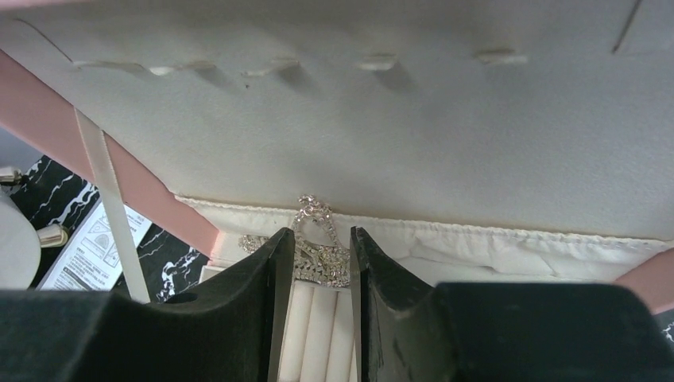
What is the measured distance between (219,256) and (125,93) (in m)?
0.13

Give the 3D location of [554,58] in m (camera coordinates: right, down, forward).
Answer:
(0.044, -0.028, 0.069)

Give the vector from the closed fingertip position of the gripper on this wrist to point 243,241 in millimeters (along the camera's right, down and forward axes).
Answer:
(-51, 12, 66)

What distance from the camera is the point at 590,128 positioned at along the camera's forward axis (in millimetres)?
84

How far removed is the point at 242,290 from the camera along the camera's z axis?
8.0cm

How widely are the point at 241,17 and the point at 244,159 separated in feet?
0.22

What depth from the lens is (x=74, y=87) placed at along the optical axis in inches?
4.60

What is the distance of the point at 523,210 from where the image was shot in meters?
0.12

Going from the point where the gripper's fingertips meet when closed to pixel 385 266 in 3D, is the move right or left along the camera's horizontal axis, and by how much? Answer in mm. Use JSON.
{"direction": "right", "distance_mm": 22}

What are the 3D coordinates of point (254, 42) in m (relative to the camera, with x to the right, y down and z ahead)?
(-0.020, -0.037, 0.083)

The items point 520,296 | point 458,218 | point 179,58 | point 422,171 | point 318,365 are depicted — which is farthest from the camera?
point 318,365

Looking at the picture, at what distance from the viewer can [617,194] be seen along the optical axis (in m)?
0.10

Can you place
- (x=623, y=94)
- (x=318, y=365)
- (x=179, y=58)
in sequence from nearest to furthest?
(x=623, y=94), (x=179, y=58), (x=318, y=365)

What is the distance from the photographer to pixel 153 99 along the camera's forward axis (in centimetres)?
11.4

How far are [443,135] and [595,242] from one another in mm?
82

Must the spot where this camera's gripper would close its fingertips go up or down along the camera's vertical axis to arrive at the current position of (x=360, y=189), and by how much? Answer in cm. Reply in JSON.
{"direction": "up", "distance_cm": 2.0}

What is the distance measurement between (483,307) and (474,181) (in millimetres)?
90

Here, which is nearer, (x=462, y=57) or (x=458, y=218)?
(x=462, y=57)

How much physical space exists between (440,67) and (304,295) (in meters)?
0.17

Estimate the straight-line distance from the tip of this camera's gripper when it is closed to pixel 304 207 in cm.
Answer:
1.8

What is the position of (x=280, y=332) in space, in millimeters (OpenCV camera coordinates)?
(-20, 47, 117)

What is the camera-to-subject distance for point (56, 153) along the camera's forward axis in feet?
0.43

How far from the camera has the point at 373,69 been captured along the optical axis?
0.08 metres

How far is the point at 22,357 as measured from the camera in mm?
30

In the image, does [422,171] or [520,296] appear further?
[422,171]

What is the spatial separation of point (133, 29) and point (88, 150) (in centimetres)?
7.7

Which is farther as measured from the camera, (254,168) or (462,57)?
(254,168)
